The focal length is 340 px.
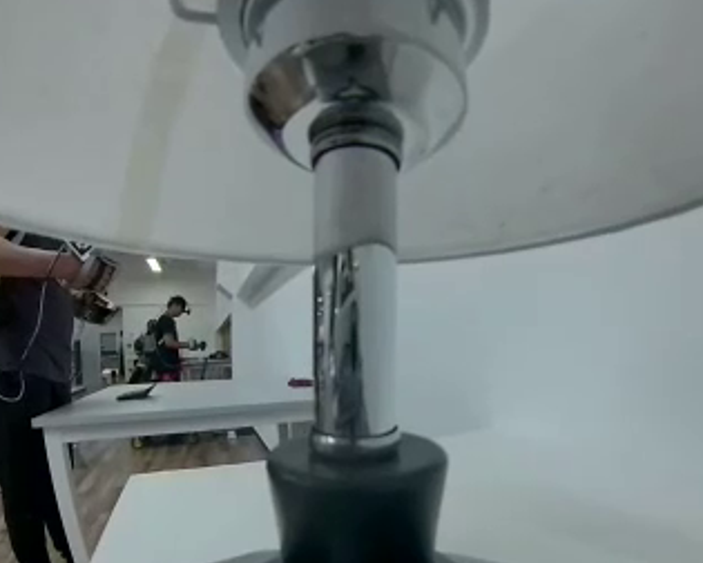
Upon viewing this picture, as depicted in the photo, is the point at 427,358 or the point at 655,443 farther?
the point at 427,358

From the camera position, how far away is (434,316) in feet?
2.458

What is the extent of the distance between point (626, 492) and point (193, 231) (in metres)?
0.461

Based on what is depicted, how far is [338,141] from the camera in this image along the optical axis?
0.089 meters

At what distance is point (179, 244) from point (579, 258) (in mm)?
508

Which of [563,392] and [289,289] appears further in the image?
[289,289]

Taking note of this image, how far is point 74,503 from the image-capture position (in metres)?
0.661

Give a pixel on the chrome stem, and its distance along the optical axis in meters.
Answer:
(349, 329), 0.076 meters

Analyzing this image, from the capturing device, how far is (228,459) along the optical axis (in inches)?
89.89

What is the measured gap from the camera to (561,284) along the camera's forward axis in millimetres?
470

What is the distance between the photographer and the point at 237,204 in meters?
0.130

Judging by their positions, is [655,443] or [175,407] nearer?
[655,443]

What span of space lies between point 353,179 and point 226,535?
0.280 m

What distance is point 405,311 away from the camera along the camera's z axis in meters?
0.861

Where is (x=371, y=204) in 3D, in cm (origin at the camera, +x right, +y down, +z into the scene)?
(0.5, -1.9, 8.4)

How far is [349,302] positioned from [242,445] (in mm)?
3037

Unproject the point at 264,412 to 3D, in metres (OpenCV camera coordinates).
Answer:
(-0.267, 0.379, 0.938)

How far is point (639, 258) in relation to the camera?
14.31 inches
